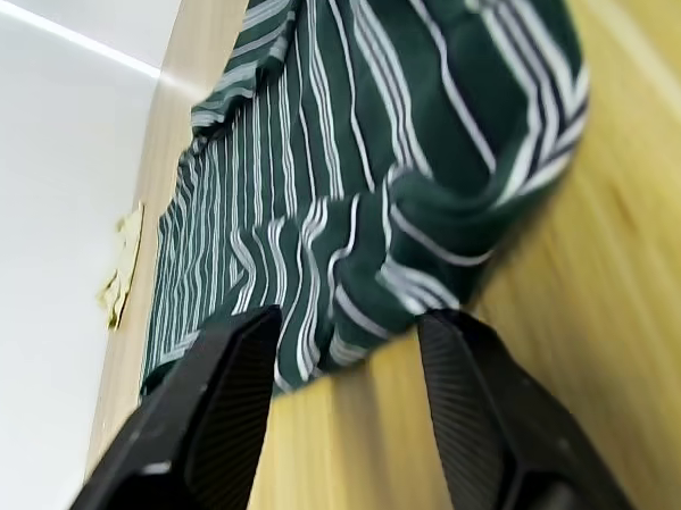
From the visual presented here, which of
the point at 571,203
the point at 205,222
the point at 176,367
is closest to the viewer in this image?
the point at 176,367

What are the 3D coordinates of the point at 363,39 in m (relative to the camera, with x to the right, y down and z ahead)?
(0.008, -0.080, 0.133)

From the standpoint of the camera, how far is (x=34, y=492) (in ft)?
1.636

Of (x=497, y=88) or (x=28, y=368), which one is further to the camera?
(x=28, y=368)

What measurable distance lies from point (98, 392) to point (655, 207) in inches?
29.14

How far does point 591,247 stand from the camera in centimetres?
8.1

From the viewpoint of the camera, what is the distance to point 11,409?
20.52 inches

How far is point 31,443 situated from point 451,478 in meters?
0.725

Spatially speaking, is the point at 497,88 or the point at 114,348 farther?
the point at 114,348

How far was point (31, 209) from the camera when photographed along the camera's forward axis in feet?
2.102

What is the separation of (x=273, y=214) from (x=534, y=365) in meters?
0.145

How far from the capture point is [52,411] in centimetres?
54.8

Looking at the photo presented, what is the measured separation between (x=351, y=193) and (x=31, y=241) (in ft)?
2.451

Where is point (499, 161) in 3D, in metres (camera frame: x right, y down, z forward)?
(0.043, -0.025, 0.094)

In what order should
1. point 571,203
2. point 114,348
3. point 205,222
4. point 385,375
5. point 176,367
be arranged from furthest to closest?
point 114,348
point 205,222
point 385,375
point 571,203
point 176,367

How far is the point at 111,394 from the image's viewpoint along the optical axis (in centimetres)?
46.8

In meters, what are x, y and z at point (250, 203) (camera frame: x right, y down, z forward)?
(-0.057, -0.032, 0.218)

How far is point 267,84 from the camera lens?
0.761 ft

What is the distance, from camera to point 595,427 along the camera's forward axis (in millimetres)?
72

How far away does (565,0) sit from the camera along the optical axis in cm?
9.6

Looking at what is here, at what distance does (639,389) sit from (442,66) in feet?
0.307

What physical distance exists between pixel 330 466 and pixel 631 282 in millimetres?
114

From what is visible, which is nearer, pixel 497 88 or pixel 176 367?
pixel 176 367
